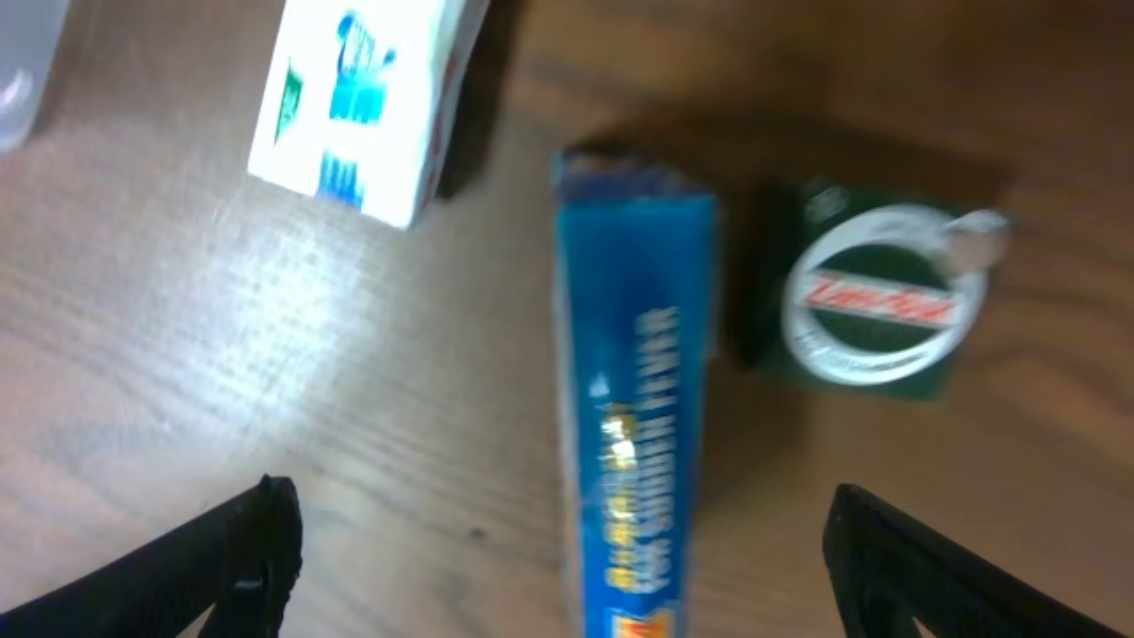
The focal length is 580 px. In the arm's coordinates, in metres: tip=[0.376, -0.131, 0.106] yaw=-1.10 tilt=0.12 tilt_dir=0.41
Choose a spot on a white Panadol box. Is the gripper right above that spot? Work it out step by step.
White Panadol box: pixel (372, 54)
Going straight down, the gripper lands at: (560, 475)
Error right in the picture ≈ -0.049 m
Error up in the picture ≈ 0.082 m
Picture right, in the arm's axes = (cos(yaw), sin(yaw)) = (cos(-1.10), sin(-1.10)) = (0.454, -0.891)
Picture up, in the arm's axes = (-sin(yaw), cos(yaw)) = (0.891, 0.454)
Move = error right * picture right + error up * picture up = -0.049 * (0.454, -0.891) + 0.082 * (0.891, 0.454) = (0.051, 0.081) m
Target = tip + move = (0.376, -0.131) + (0.051, 0.081) = (0.427, -0.050) m
Length of the move = sqrt(0.051^2 + 0.081^2) = 0.096 m
Lined up (within 0.02 m)? 0.096 >= 0.02, so no
